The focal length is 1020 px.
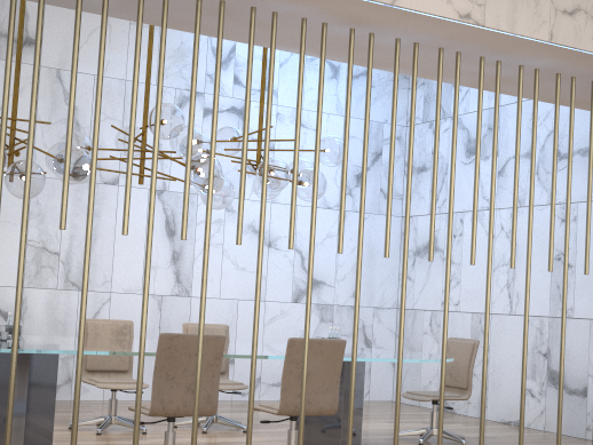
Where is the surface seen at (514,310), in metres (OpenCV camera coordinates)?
(2.51, 1.02, 11.60)

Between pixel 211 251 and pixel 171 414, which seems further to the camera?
pixel 211 251

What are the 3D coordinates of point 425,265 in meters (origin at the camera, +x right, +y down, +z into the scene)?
(1.69, 0.57, 13.23)

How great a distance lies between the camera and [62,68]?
38.4ft

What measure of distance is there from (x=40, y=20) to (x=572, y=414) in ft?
27.3

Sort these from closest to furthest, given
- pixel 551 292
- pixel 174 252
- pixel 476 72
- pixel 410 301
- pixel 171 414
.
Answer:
pixel 476 72 → pixel 171 414 → pixel 551 292 → pixel 174 252 → pixel 410 301

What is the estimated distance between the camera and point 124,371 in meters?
9.61

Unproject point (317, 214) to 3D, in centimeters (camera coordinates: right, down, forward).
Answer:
(28, -10, 1320)

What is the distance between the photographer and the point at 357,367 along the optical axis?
8.99 m

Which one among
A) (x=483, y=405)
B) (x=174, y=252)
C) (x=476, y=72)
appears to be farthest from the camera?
(x=174, y=252)

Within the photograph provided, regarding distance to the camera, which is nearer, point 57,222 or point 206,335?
point 206,335

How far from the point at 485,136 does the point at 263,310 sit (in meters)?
3.50

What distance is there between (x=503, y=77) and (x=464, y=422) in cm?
684

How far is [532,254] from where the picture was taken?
11411mm

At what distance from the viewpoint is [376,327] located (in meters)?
13.5

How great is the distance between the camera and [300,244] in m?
13.1

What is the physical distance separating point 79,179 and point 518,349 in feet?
19.6

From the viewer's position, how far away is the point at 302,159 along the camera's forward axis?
30.6ft

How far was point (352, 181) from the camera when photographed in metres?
13.5

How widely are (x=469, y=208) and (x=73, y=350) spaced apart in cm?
669

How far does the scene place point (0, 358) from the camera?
7.56 meters

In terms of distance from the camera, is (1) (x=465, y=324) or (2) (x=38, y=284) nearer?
(2) (x=38, y=284)

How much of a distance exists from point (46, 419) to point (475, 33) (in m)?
4.85
